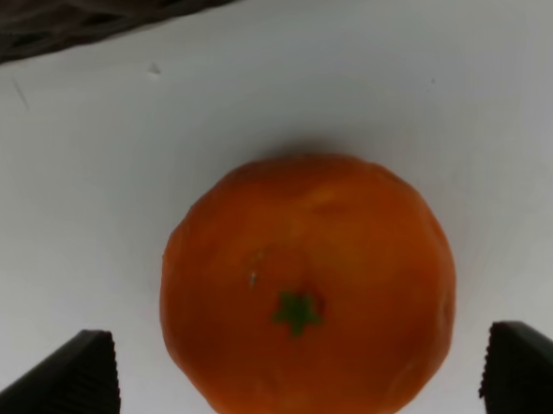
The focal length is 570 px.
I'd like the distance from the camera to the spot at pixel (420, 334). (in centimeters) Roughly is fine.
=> 13cm
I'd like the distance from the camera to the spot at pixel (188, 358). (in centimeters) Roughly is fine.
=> 13cm
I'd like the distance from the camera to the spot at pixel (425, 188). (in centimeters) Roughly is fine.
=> 18cm
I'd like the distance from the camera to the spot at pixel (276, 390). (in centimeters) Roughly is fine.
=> 13cm
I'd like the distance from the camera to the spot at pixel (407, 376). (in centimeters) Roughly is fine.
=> 13cm
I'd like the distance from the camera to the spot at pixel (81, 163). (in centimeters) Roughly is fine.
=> 18cm
